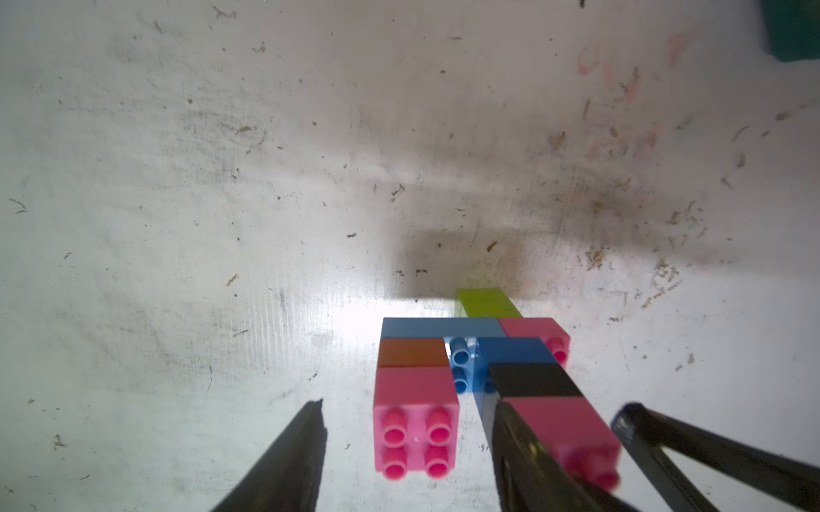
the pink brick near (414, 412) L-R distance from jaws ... 0.1 inches right
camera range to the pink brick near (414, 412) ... 4.0 inches
